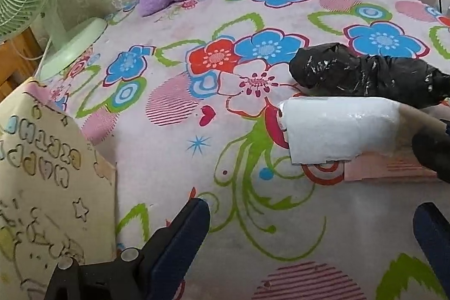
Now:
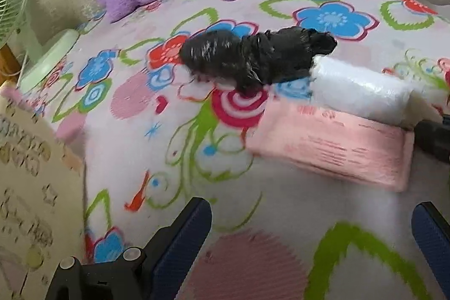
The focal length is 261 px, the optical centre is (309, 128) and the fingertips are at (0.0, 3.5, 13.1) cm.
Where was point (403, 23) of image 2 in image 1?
out of view
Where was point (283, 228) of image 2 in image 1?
[346, 261]
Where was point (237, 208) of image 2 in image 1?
[299, 239]
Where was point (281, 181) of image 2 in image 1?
[345, 212]
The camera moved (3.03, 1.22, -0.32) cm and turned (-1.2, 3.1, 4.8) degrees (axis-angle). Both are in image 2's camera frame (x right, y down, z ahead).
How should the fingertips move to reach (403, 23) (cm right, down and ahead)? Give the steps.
Match in image 1: out of view, so can't triangulate
Depth ~ 23.7 cm
Right of the camera ~ 9.5 cm
Down from the camera ~ -10.6 cm
Offset = (right, down, depth) - fingertips = (9.5, -10.6, 23.7) - (0.0, 3.5, 13.1) = (9.5, -14.1, 10.6) cm
If I closed now, would that point be between the fingertips? no
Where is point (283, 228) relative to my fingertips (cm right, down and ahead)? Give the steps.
Match in image 1: (346, 261)
Lens distortion: too large to triangulate
Depth ~ 12.2 cm
Right of the camera ~ -1.3 cm
Down from the camera ~ 5.0 cm
Offset = (right, down, depth) - fingertips = (-1.3, 5.0, 12.2) - (0.0, 3.5, 13.1) = (-1.3, 1.5, -0.9) cm
If I closed now, would that point be between the fingertips? maybe
